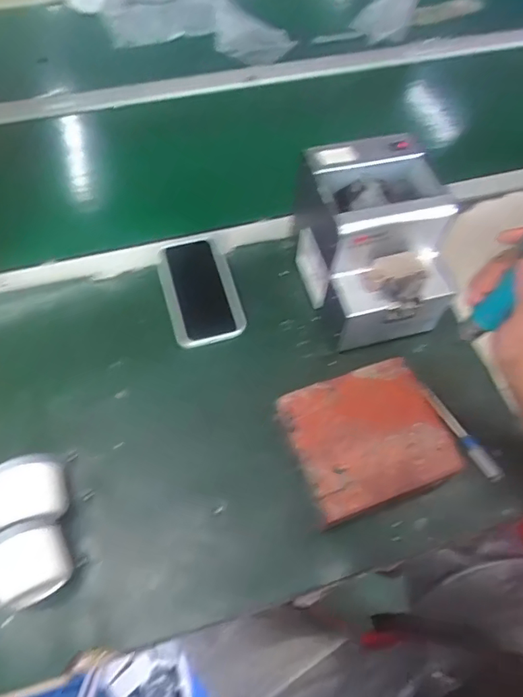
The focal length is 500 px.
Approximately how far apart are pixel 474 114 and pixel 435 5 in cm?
23.5

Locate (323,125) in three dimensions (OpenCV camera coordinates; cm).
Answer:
(12.4, -44.9, 100.1)

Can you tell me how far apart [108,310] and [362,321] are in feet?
0.930

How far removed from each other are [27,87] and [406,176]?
82.7 cm

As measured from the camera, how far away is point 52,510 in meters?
0.445

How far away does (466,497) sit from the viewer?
1.670 ft

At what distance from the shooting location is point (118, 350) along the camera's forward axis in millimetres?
556

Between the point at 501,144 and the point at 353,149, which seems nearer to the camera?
the point at 353,149

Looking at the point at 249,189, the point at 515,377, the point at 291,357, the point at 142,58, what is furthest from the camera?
the point at 249,189

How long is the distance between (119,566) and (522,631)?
0.456m

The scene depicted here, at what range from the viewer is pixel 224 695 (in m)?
0.541

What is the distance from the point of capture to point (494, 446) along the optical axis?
0.528 meters

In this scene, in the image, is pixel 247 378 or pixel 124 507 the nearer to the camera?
pixel 124 507

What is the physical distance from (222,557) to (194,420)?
0.466ft

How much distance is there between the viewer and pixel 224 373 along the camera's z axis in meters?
0.564

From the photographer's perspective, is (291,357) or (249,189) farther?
(249,189)

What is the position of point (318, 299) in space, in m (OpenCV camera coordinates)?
(0.068, -0.058, 0.593)

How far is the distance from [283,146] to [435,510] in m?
0.779

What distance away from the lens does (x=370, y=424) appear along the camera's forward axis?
49.4 cm

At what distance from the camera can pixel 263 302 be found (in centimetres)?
61.1

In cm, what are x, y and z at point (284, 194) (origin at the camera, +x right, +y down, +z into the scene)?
(5.2, -35.3, 114.2)

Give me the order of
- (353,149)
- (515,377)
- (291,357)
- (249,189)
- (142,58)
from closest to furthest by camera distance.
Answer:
(515,377)
(353,149)
(291,357)
(142,58)
(249,189)

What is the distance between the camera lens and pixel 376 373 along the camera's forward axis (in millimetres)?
525
